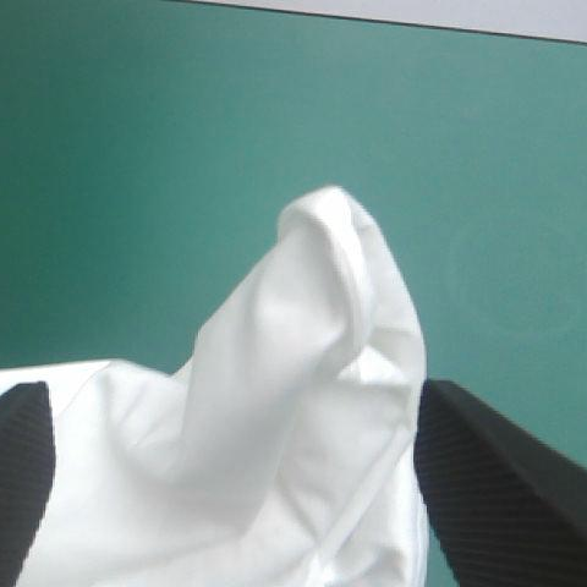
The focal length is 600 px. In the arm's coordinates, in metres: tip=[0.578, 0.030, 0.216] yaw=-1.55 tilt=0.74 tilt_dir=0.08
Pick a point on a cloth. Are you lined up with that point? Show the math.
Cloth: pixel (251, 467)
Going straight down, the gripper lands at: (242, 464)
Offset right in the image ≈ 0.004 m
Offset up in the image ≈ -0.001 m
Image right, in the arm's axes = (cos(yaw), sin(yaw)) = (cos(-1.55), sin(-1.55)) = (0.021, -1.000)
Image up, in the arm's axes = (-sin(yaw), cos(yaw)) = (1.000, 0.021)
Move = offset right * image right + offset up * image up = 0.004 * (0.021, -1.000) + (-0.001) * (1.000, 0.021) = (-0.001, -0.004) m
Goal = tip + move = (0.578, 0.030) + (-0.001, -0.004) = (0.577, 0.026) m
Distance to move = sqrt((-0.001)^2 + (-0.004)^2) = 0.004 m
Lined up (within 0.02 m)? 0.004 < 0.02, so yes
